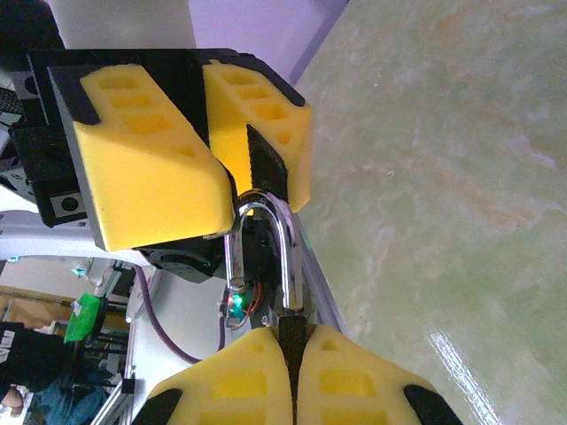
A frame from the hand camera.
Using depth, how far is the spot at (x=58, y=115) from the spot at (x=308, y=345)?
around 114 millimeters

Which object lies further away from the lens, the spot at (x=176, y=200) or the spot at (x=326, y=228)?
the spot at (x=326, y=228)

the spot at (x=536, y=61) vs the spot at (x=308, y=345), which is further away
the spot at (x=536, y=61)

From this vantage point, how far off is the spot at (x=530, y=352)?
around 185 millimeters

What's the distance to the spot at (x=54, y=313) from the camera position?
around 2863 millimeters

What's the range from the camera to the spot at (x=58, y=115)?
around 120 millimeters

